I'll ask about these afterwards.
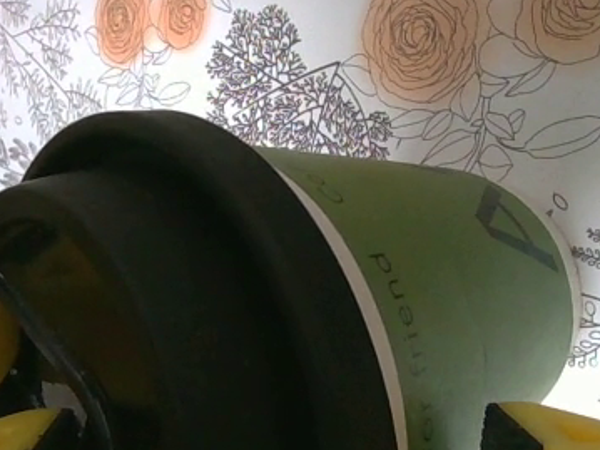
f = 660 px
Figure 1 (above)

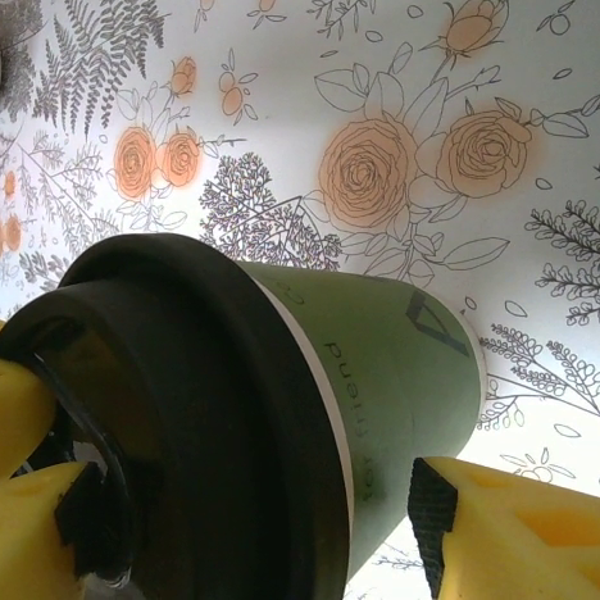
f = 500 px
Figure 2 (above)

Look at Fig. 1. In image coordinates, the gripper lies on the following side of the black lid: right.
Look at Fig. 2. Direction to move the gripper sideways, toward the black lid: left.
